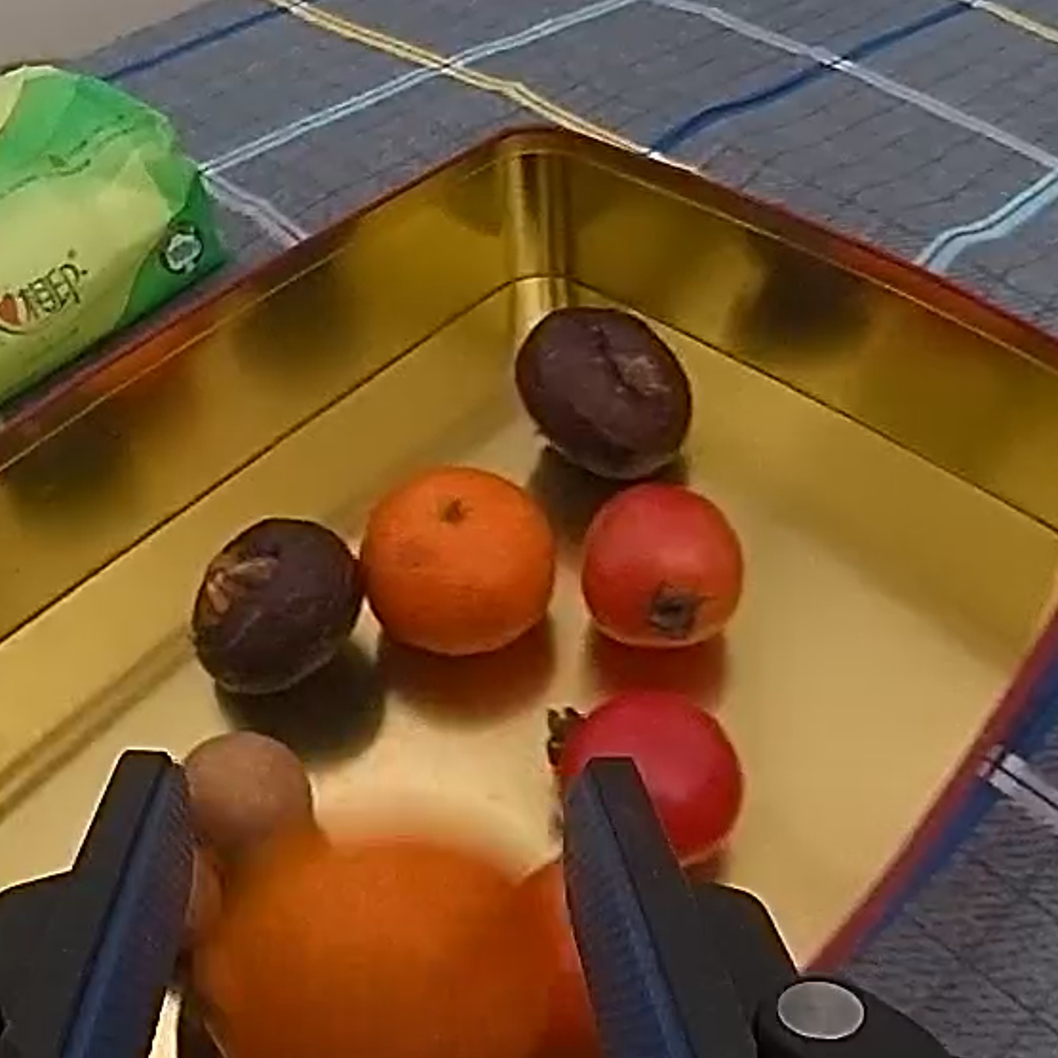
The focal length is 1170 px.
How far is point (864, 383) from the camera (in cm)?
25.2
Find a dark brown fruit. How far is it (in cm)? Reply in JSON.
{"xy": [604, 387], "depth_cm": 24.3}
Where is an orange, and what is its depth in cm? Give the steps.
Location: (455, 541)
Opposite edges: (362, 561), (554, 561)
Size in the image = 554 - 362 = 192 px
Real size ≈ 3.6 cm
Depth = focal length × real size / size in the image = 1170 × 3.6 / 192 = 21.9 cm
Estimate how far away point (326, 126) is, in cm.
40.6
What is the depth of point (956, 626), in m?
0.217
